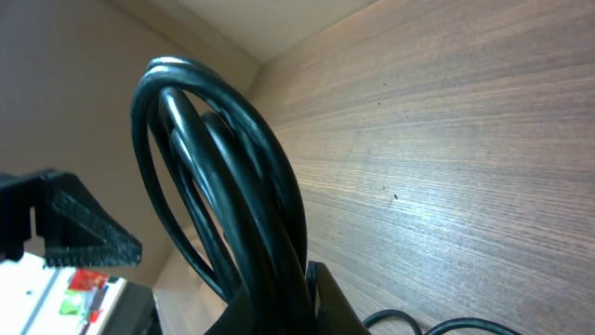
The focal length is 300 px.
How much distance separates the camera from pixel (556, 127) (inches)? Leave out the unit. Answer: 9.3
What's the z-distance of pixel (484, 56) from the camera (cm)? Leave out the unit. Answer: 32.0
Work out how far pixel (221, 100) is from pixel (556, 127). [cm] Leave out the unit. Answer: 27.7
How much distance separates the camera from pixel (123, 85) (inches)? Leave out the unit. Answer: 32.8
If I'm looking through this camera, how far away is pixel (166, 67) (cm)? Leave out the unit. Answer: 8.6
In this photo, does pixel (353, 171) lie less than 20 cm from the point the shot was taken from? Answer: no
